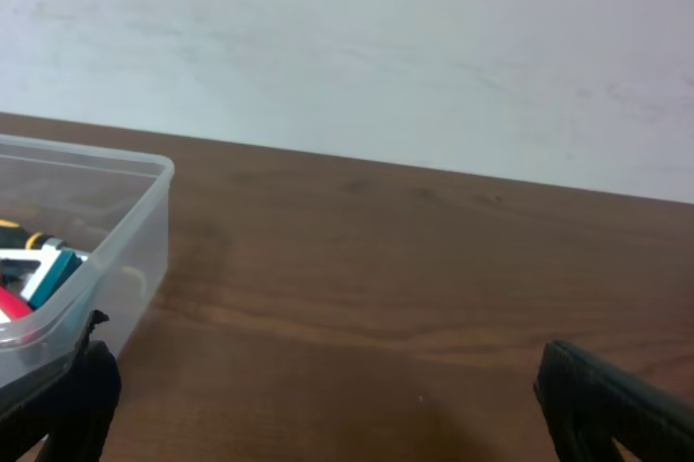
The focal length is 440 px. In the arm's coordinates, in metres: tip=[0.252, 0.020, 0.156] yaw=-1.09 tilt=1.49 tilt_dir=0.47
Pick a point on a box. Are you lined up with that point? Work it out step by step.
Box: at (82, 193)
Spot straight below the gripper: below the picture
Error right in the picture: about -0.186 m
Error up in the picture: about 0.245 m
Picture right, in the arm's axes = (cos(yaw), sin(yaw)) = (cos(-1.09), sin(-1.09)) = (0.462, -0.887)
Picture up, in the arm's axes = (-sin(yaw), cos(yaw)) = (0.887, 0.462)
Move = error right * picture right + error up * picture up = -0.186 * (0.462, -0.887) + 0.245 * (0.887, 0.462) = (0.131, 0.278) m
Target = tip + move = (0.252, 0.020) + (0.131, 0.278) = (0.383, 0.298) m
Distance to move = sqrt(0.131^2 + 0.278^2) = 0.307 m
Lined up (within 0.02 m)? 0.307 >= 0.02, so no
